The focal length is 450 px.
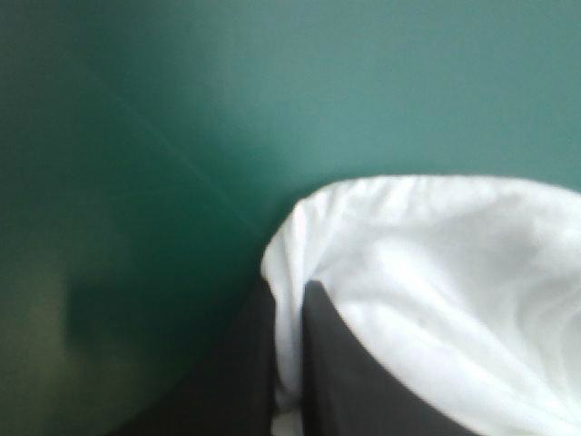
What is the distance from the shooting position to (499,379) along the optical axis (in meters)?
0.129

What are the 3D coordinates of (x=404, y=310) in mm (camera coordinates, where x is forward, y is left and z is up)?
(124, -32, -32)

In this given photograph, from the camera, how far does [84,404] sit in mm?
120

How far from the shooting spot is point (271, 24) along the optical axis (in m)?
0.117

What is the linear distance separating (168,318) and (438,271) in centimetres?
7.5

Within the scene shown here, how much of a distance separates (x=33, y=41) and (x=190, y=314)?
0.261ft

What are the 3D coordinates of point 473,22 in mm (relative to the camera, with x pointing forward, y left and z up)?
(123, -51, 47)

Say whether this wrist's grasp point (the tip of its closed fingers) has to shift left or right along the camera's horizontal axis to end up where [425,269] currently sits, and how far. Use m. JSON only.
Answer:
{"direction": "right", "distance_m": 0.037}

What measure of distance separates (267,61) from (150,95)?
31 mm

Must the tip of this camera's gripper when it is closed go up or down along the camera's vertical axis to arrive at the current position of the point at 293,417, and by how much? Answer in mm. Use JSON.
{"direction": "down", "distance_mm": 25}

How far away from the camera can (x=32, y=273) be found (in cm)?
11.6

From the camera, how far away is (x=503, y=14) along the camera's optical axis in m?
0.124

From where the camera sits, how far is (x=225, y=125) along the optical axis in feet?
0.387

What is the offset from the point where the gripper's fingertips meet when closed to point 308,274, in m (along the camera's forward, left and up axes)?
(0.001, -0.004, 0.010)

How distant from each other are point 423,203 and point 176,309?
0.072 metres

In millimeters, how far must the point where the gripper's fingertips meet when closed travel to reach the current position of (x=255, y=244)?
21

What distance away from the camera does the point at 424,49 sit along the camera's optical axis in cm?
12.2

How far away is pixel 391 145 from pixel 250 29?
1.92 inches

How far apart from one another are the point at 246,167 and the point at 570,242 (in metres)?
0.091

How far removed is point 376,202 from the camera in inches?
4.74

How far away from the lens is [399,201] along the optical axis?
121mm

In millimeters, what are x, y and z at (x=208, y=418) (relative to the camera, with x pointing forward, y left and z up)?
(62, 11, -30)
